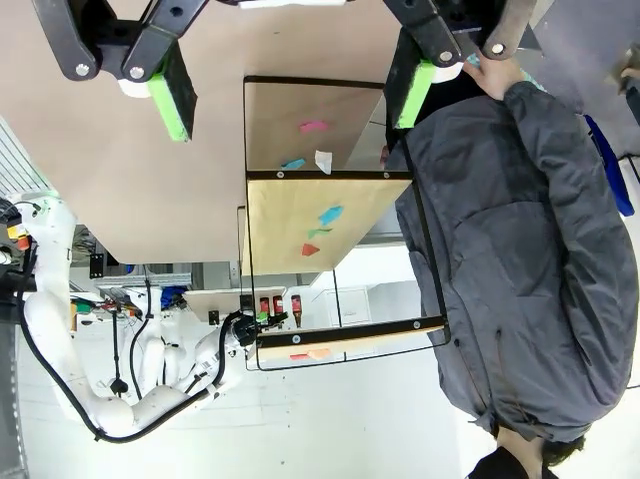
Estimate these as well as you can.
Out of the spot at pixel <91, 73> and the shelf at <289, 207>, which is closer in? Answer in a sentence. Out of the spot at pixel <91, 73> and the shelf at <289, 207>, closest to the camera is the spot at pixel <91, 73>.
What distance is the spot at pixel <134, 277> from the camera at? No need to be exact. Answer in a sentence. The spot at pixel <134, 277> appears at a camera distance of 192 cm.
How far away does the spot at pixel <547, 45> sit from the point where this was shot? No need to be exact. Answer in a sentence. Relative to the camera, the spot at pixel <547, 45> sits at a depth of 133 cm.
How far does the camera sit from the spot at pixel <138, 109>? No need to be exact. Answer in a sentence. Measured from the camera, the spot at pixel <138, 109> is 46 cm away.
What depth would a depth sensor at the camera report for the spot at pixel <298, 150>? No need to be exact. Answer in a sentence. The spot at pixel <298, 150> has a depth from the camera of 63 cm.
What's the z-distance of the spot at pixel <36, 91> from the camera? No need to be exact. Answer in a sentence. The spot at pixel <36, 91> sits 37 cm from the camera.
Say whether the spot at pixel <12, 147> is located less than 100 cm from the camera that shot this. yes
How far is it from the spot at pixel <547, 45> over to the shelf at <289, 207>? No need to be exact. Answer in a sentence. The straight-line distance between the spot at pixel <547, 45> and the shelf at <289, 207> is 168 cm.
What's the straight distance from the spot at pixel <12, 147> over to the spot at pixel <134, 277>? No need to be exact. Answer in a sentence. A straight line from the spot at pixel <12, 147> to the spot at pixel <134, 277> would be 141 cm long.
